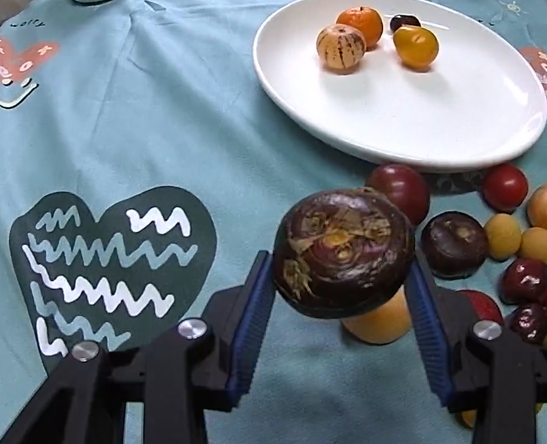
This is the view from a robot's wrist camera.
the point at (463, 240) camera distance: 0.189 m.
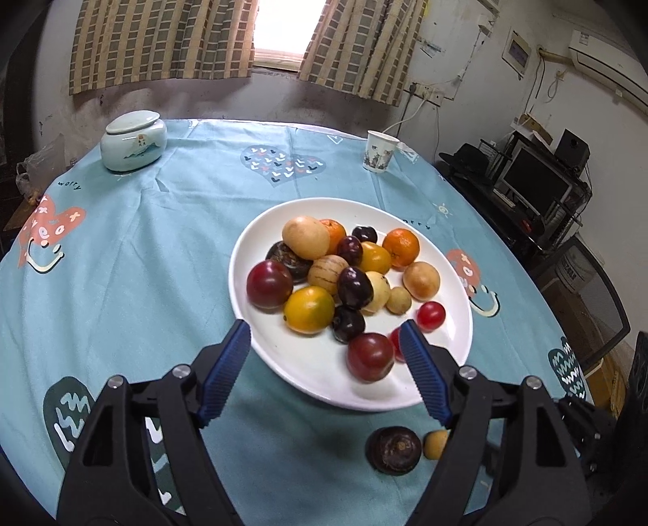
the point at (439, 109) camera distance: 1.078 m.
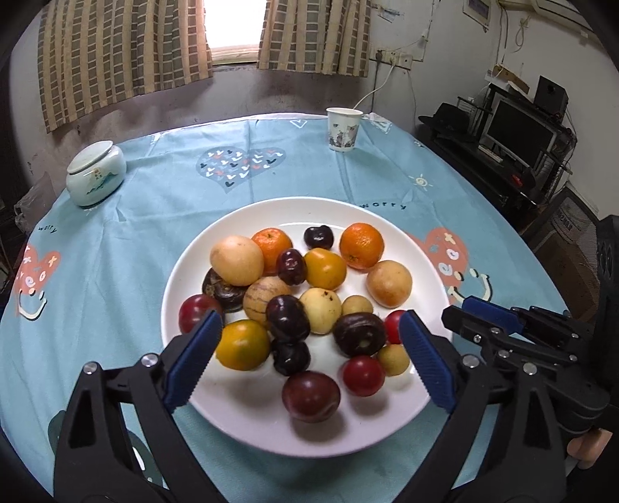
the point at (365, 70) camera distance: 0.801 m.
